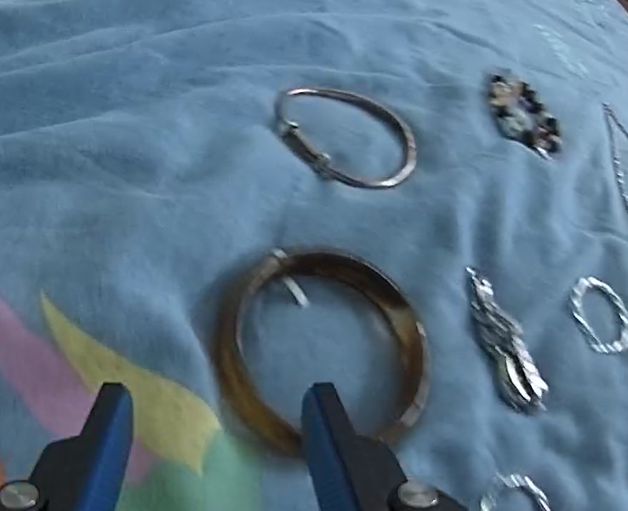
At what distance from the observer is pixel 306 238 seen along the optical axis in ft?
0.644

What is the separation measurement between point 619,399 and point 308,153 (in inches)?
7.25

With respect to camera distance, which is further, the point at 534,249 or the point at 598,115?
the point at 598,115

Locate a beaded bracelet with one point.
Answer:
(522, 113)

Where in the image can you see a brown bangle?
[322,346]

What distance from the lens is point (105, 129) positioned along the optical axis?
19.0cm

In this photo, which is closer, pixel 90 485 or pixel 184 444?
pixel 90 485

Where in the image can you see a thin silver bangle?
[350, 139]

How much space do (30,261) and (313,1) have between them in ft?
0.806

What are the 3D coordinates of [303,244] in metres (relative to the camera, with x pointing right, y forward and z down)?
(-0.004, 0.194, -0.004)

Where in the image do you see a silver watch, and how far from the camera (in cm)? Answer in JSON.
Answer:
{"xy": [506, 341], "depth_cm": 20.3}

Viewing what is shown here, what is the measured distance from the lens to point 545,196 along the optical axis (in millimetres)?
263

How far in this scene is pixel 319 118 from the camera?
243 millimetres

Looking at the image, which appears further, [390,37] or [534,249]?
[390,37]

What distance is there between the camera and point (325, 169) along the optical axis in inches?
8.79

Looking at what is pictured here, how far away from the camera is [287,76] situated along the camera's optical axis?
254 mm

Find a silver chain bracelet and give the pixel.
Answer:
(601, 314)

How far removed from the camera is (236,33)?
0.253 metres

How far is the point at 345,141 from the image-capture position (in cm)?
24.0

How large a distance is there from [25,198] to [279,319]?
0.099m

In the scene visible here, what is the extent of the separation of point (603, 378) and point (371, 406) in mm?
125

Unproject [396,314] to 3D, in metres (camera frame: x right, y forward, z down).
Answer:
(0.030, 0.190, 0.021)
